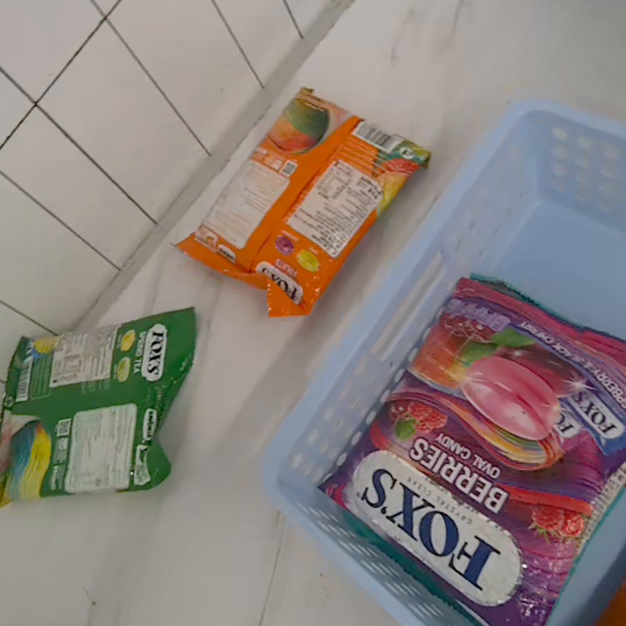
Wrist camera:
<question>With fingers that open to 10 inches, is the orange candy bag at 327,169 too wide for the gripper to close around it? (yes/no)</question>
<answer>no</answer>
<question>Compared to the green candy bag at 91,390, is the orange candy bag at 327,169 more to the left or to the right in this photo?</question>
<answer>right</answer>
<question>To get the green candy bag at 91,390 onto the orange candy bag at 327,169, is the required image direction down or up?</question>
<answer>up</answer>
